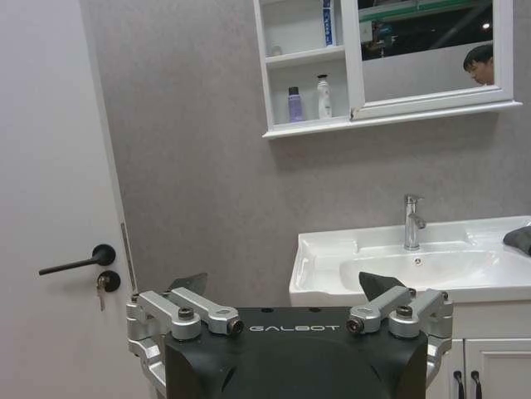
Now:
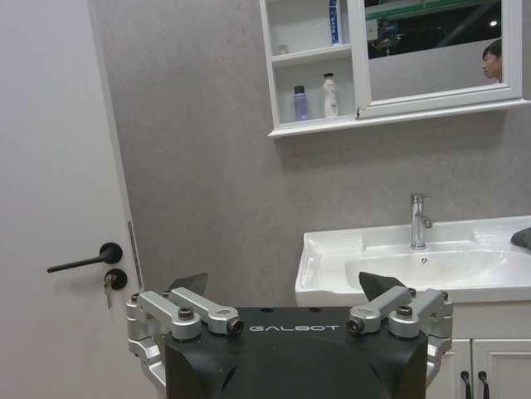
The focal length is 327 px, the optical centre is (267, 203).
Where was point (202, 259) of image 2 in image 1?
[196, 261]
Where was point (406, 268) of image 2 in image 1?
[400, 269]
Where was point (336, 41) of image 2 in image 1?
[330, 42]
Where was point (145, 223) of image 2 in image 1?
[139, 224]
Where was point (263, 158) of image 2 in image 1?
[257, 159]
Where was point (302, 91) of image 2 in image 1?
[296, 92]
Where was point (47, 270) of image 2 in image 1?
[39, 272]
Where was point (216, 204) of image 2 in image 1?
[210, 205]
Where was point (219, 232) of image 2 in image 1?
[213, 233]
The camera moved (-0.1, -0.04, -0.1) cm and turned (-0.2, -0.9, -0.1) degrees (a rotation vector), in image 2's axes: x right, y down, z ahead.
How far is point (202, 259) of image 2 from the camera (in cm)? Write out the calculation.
Same point in image 1: (196, 261)
Lens distortion: small
Without the rotation = (196, 261) rotated by (0.2, 0.9, 0.1) degrees = (201, 260)
Disparity in x = 201 - 202 = -1 px, too small to triangulate
Depth by eye: about 97.7 cm
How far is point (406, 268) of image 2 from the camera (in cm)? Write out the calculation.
Same point in image 1: (400, 269)
Lens distortion: small
Without the rotation = (400, 269) rotated by (0.2, 0.9, 0.1) degrees = (406, 268)
Disparity in x = 406 - 406 = 0 px, too small to triangulate
Depth by eye: about 76.2 cm
